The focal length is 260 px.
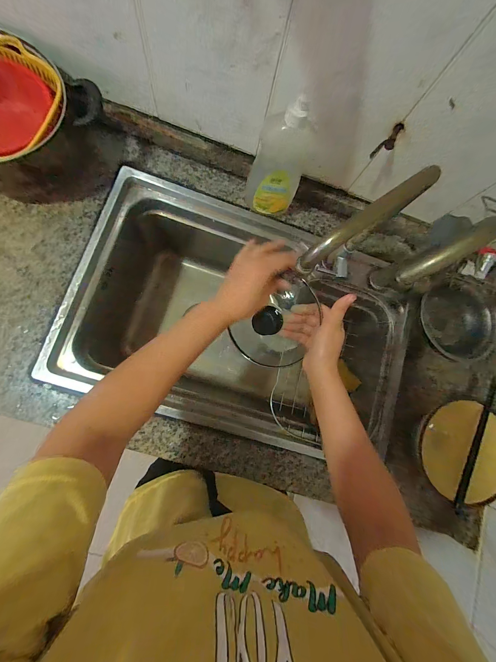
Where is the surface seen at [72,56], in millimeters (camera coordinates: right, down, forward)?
(-301, -469, 441)

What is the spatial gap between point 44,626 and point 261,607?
5.93 inches

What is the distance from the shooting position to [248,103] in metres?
0.422

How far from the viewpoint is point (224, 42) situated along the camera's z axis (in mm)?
353

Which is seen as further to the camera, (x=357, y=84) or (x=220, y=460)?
(x=220, y=460)

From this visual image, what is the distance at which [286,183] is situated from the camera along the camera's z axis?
472 mm

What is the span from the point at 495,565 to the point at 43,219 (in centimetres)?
103.0

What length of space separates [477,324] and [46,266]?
0.928 meters

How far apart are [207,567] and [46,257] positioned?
558 millimetres

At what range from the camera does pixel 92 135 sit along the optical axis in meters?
0.469

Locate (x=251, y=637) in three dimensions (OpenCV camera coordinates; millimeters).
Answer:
(3, 217, 182)

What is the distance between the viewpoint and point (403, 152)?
0.428 m

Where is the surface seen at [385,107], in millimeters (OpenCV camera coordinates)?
(204, -330, 381)

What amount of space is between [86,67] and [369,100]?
48.3 centimetres

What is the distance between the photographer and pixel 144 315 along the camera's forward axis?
28.45 inches

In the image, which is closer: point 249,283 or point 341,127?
point 249,283

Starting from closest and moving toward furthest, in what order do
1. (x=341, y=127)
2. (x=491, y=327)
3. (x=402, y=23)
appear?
(x=402, y=23) < (x=341, y=127) < (x=491, y=327)

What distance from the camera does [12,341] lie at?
0.467 meters

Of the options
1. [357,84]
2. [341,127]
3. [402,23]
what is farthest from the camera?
[341,127]

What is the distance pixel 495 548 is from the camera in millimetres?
453

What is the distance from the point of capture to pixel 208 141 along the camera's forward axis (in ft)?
1.695

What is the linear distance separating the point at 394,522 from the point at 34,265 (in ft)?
2.253

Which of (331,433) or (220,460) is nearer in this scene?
(331,433)
